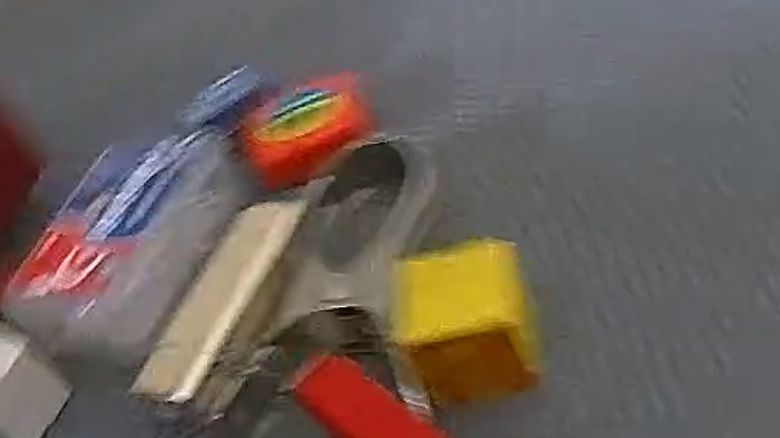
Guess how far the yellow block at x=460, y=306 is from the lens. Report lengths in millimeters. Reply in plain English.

In camera coordinates, the yellow block at x=460, y=306 has a depth of 224 millimeters.

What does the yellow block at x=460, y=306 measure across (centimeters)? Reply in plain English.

For the yellow block at x=460, y=306, the width is 3.4 centimeters.

